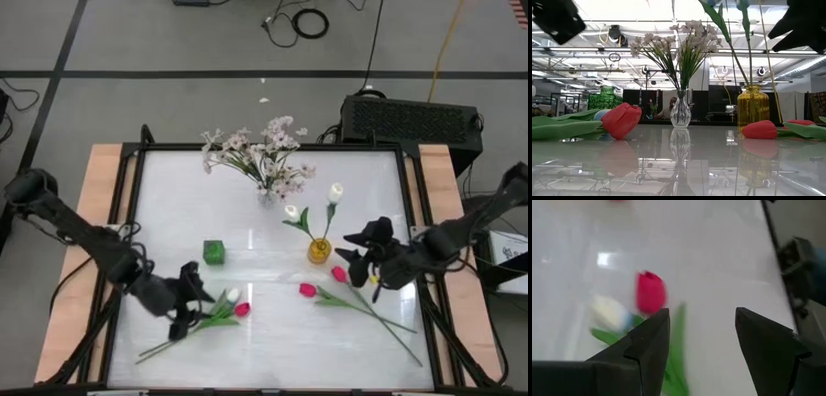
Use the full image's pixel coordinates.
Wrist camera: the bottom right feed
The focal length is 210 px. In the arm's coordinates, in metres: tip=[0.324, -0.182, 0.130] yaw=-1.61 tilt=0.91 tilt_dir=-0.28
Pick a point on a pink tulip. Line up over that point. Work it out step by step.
Pink tulip: at (650, 291)
Spot straight below the gripper: (657, 361)
Offset right in the picture ≈ -0.016 m
Offset up in the picture ≈ 0.063 m
Picture right, in the arm's axes = (cos(yaw), sin(yaw)) = (cos(-1.61), sin(-1.61)) = (-0.039, -0.999)
Picture up, in the arm's axes = (-sin(yaw), cos(yaw)) = (0.999, -0.039)
Move = offset right * picture right + offset up * picture up = -0.016 * (-0.039, -0.999) + 0.063 * (0.999, -0.039) = (0.064, 0.014) m
Target = tip + move = (0.324, -0.182) + (0.064, 0.014) = (0.388, -0.168) m
Distance to move = sqrt(0.064^2 + 0.014^2) = 0.066 m
Lined up to begin with (within 0.02 m)? 0.066 >= 0.02, so no
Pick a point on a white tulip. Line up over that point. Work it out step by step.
White tulip: at (609, 313)
Spot straight below the gripper: (657, 361)
Offset right in the picture ≈ -0.053 m
Offset up in the picture ≈ 0.037 m
Picture right, in the arm's axes = (cos(yaw), sin(yaw)) = (cos(-1.61), sin(-1.61)) = (-0.039, -0.999)
Picture up, in the arm's axes = (-sin(yaw), cos(yaw)) = (0.999, -0.039)
Move = offset right * picture right + offset up * picture up = -0.053 * (-0.039, -0.999) + 0.037 * (0.999, -0.039) = (0.039, 0.052) m
Target = tip + move = (0.324, -0.182) + (0.039, 0.052) = (0.363, -0.130) m
Distance to move = sqrt(0.039^2 + 0.052^2) = 0.065 m
Lined up to begin with (within 0.02 m)? 0.065 >= 0.02, so no
